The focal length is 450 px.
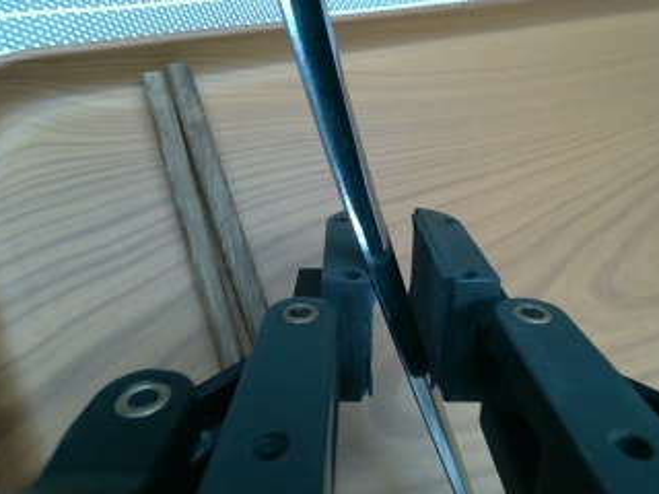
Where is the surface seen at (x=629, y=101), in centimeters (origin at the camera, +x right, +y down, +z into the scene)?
(13.9, -6.7, 19.6)

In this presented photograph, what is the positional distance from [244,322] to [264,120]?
0.063m

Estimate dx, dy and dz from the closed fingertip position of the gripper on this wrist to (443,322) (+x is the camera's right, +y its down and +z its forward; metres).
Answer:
(0.003, 0.011, -0.032)

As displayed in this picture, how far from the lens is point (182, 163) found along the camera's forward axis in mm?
125

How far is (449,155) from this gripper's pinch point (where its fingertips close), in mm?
61

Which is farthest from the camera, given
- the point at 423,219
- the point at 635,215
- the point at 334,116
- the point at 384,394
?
the point at 635,215

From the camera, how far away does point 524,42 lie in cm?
18.9

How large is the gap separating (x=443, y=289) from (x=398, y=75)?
4.30 inches

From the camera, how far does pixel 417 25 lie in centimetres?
16.6

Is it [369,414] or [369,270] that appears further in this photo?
[369,414]

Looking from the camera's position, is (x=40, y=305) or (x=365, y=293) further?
(x=40, y=305)

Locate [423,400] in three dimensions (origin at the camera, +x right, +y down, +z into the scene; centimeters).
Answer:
(2.0, 3.3, 9.5)

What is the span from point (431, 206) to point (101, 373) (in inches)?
4.05

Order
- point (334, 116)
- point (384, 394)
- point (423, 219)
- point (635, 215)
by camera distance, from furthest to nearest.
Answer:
point (635, 215) → point (384, 394) → point (423, 219) → point (334, 116)

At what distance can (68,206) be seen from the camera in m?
0.114

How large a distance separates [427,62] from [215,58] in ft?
0.259

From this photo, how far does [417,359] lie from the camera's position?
0.299 feet

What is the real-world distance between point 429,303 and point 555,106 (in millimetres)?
139

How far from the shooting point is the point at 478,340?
3.10 inches

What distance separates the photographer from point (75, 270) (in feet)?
0.359

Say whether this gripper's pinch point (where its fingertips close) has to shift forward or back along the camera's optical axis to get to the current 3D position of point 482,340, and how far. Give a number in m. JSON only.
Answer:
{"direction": "back", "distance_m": 0.032}

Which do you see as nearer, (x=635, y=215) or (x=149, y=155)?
(x=149, y=155)

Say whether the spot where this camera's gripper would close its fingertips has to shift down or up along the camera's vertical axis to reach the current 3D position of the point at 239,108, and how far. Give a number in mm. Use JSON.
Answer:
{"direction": "up", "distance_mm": 44}

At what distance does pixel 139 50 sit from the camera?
127 mm

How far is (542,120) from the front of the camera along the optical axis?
175 millimetres

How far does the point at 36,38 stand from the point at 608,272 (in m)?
0.200

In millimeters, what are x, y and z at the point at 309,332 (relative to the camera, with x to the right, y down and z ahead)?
(-3, 13, 68)
